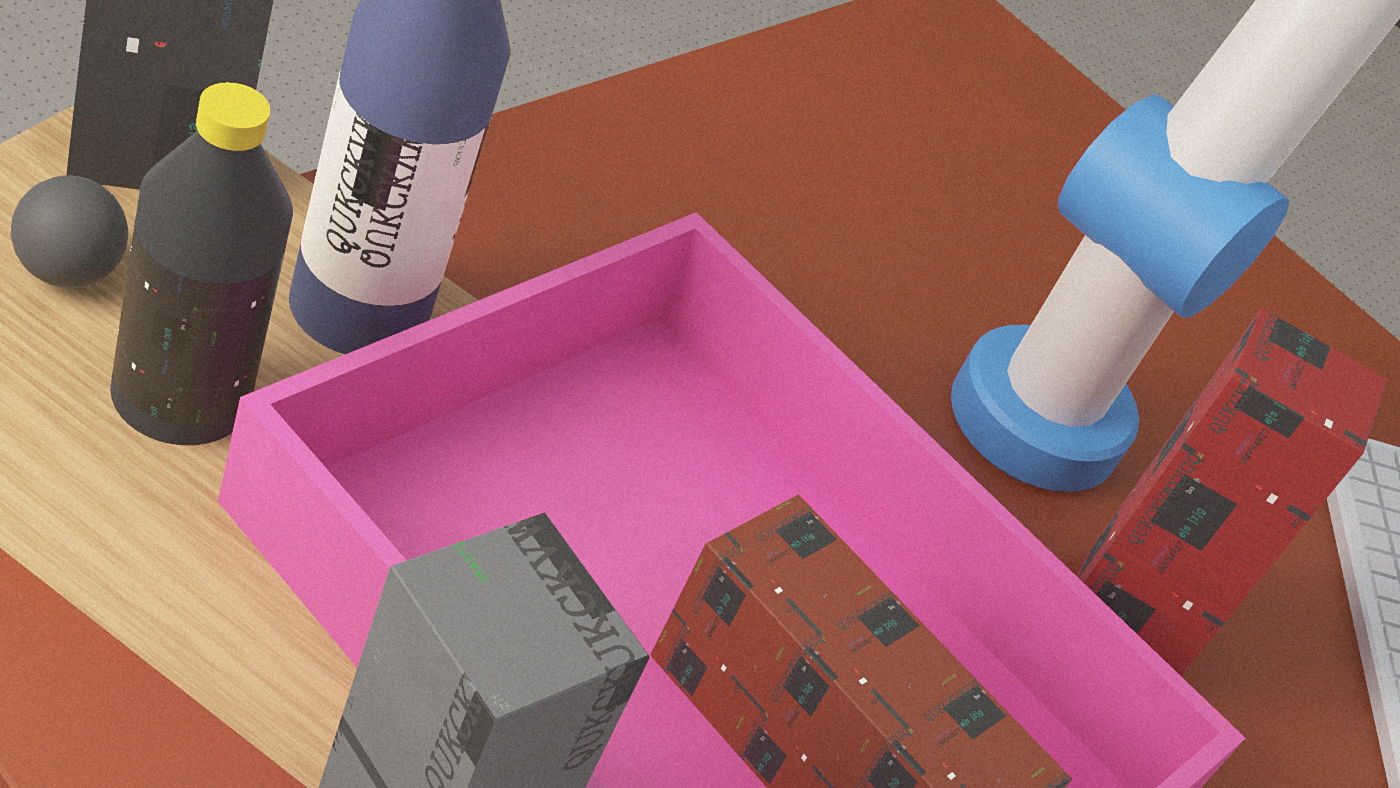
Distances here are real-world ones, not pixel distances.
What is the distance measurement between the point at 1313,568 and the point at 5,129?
174.8 centimetres

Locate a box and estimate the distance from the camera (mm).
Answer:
[1232, 486], 966 mm

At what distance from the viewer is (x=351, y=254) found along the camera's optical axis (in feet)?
3.256

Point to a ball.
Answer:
[69, 231]

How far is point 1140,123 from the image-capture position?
3.373ft

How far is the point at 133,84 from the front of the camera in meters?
1.022

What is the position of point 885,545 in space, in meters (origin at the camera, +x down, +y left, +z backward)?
(0.081, -0.100, -1.062)

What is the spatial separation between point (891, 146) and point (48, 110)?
1441mm

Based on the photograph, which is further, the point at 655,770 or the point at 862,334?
the point at 862,334

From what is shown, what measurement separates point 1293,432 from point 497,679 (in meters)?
0.435

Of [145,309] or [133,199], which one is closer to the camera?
[145,309]

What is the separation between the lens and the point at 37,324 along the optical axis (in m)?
0.989

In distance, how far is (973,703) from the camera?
2.902 feet

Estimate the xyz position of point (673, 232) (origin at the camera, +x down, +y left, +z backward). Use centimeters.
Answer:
(-8.8, 1.4, -107.2)

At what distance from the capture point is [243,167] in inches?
34.20

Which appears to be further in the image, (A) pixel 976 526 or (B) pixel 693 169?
(B) pixel 693 169

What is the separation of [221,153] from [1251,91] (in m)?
0.505

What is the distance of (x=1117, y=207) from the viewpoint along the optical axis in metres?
1.027

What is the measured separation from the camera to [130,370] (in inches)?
37.04
